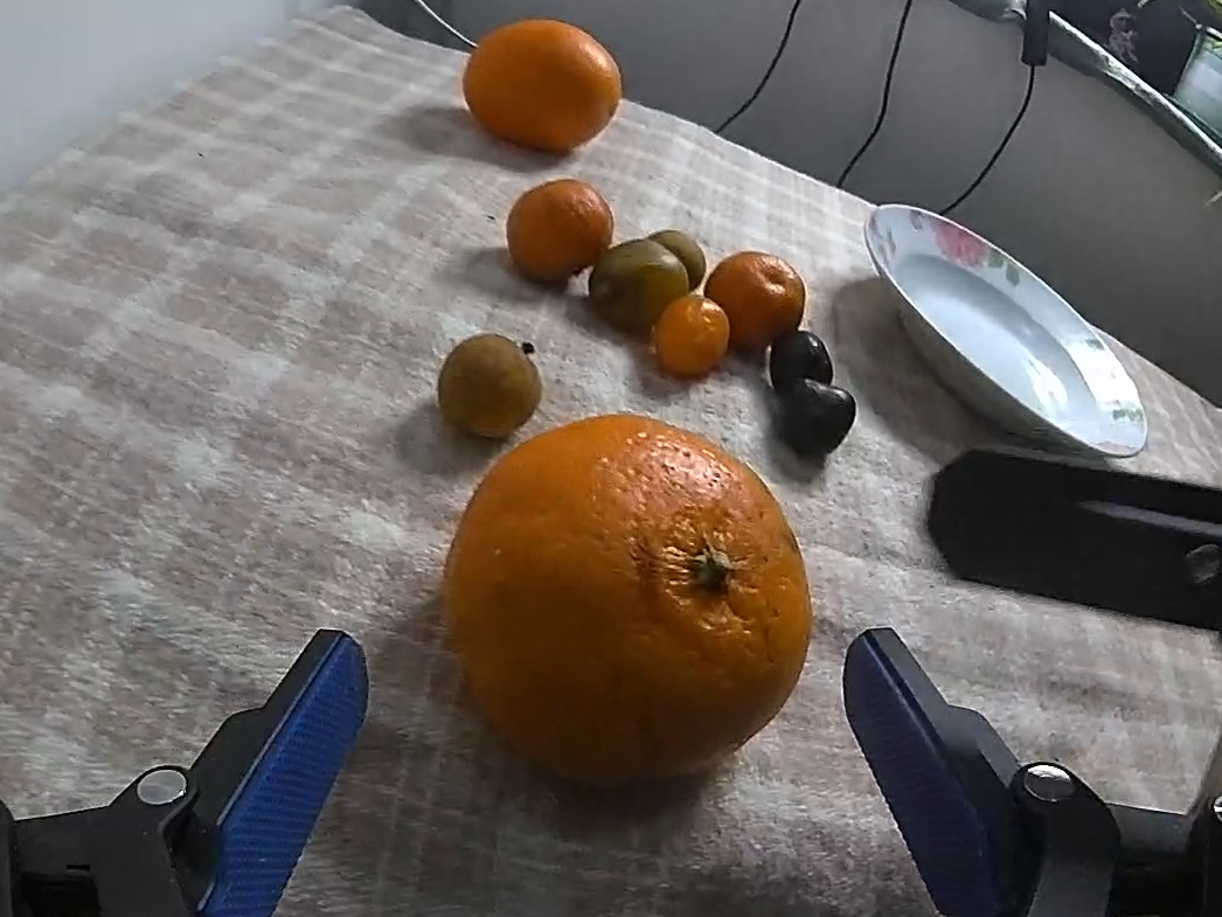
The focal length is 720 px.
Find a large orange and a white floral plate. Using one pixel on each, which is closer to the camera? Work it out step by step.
Large orange: pixel (624, 572), depth: about 10.7 cm
White floral plate: pixel (1007, 346), depth: about 34.6 cm
Compare the depths: 10.7 < 34.6
Closer: large orange
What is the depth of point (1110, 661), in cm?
20.9
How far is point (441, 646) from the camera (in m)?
0.15
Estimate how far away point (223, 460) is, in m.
0.16
